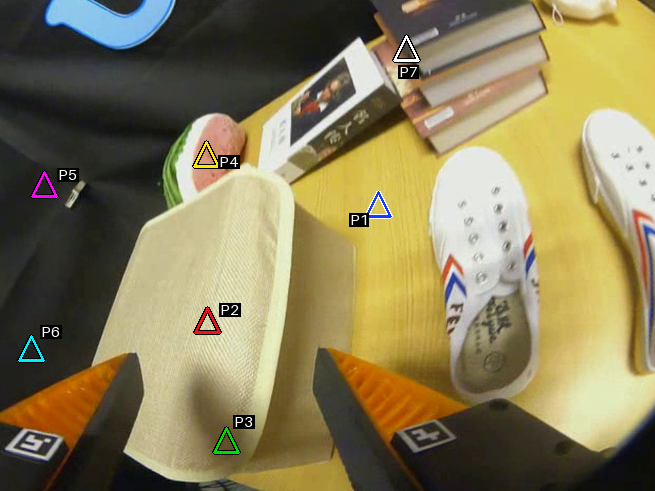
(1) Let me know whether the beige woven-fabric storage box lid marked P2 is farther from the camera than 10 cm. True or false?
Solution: True.
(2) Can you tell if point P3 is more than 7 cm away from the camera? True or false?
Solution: True.
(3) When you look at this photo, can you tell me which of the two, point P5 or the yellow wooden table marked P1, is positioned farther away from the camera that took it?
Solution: point P5
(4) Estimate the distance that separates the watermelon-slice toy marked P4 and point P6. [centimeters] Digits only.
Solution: 82.7
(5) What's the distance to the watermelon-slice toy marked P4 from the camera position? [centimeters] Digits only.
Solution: 58.4
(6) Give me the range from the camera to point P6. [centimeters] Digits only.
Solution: 68.2
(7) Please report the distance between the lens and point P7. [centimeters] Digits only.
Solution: 29.7
